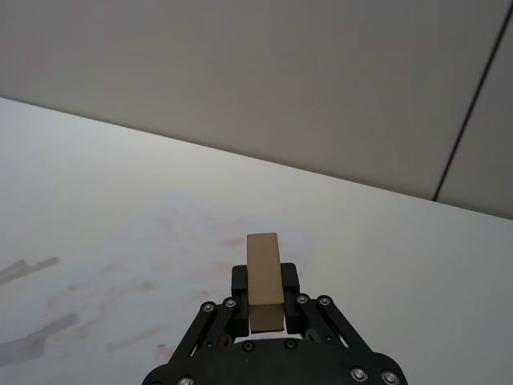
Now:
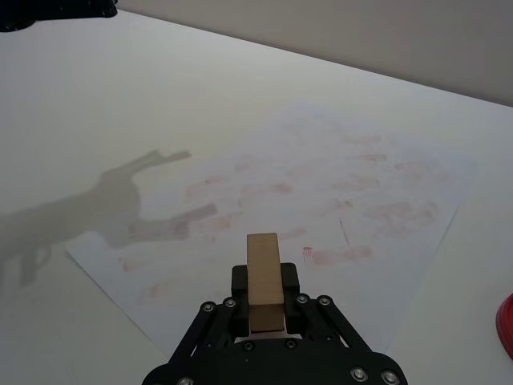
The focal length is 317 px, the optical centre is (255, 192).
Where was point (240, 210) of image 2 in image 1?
[101, 314]
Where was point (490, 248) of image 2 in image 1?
hidden
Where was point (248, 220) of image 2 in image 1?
[108, 324]
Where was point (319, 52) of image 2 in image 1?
[198, 139]
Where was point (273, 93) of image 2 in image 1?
[151, 184]
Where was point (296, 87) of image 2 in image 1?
[173, 176]
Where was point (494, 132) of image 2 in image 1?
[332, 206]
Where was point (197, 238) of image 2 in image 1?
[52, 354]
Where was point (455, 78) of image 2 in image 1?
[305, 159]
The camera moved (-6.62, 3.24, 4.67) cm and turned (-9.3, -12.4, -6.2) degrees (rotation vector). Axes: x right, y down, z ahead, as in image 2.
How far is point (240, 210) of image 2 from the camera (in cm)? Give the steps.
Same point in image 1: (101, 314)
Lens distortion: small
Without the rotation = (101, 314) rotated by (9.3, 12.4, 6.2) degrees = (175, 239)
Disparity in x = 175 - 240 = -65 px
Pixels from centre = 175 - 255 = -80 px
Depth = (focal length × move right - pixels from centre × move ahead) / disparity = (317 × (-6.62) - (-80) × 4.67) / (-65) = (-2098.54 - (-373.6)) / (-65) = -1724.94 / (-65) = 26.5 cm
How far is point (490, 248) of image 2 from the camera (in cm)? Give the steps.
Same point in image 1: hidden, so can't triangulate
Estimated depth ≈ 22.8 cm
